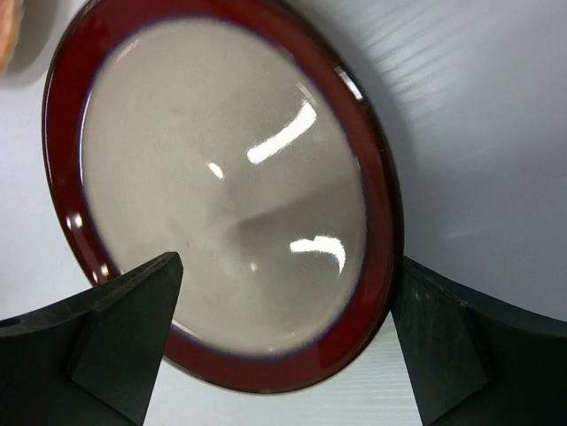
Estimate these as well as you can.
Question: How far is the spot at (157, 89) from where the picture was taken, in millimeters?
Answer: 160

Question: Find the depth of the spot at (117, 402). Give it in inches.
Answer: 3.7

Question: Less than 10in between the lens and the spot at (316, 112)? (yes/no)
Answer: Yes.

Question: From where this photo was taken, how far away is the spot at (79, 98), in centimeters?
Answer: 18.1

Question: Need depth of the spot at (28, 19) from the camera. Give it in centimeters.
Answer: 19.8

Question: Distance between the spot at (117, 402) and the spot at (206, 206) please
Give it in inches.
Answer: 3.7

